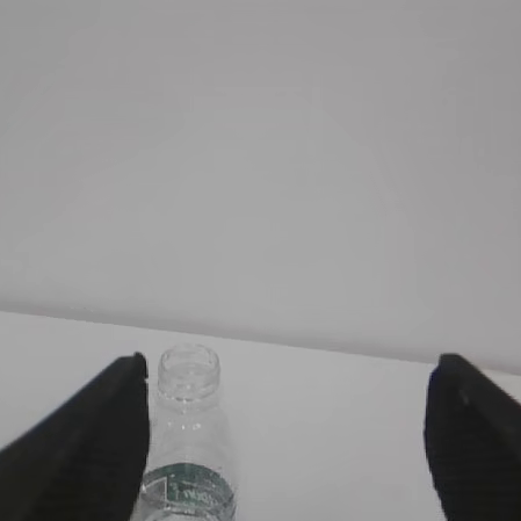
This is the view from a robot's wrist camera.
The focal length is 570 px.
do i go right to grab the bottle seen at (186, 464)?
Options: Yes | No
No
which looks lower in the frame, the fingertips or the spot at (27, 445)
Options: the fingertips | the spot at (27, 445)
the spot at (27, 445)
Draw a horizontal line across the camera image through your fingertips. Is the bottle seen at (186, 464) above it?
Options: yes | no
no
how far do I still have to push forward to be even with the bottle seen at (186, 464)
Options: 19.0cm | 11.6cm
11.6cm
